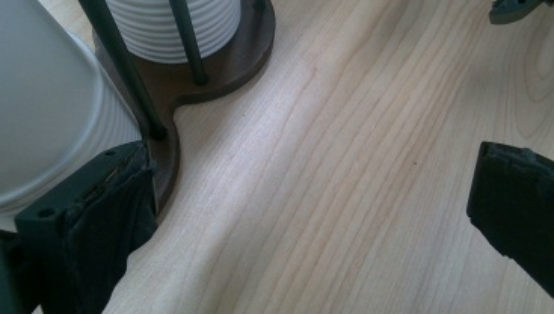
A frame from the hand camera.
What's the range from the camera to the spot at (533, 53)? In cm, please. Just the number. 22
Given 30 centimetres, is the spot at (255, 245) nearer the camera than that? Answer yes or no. Yes.
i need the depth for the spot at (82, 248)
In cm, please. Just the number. 6
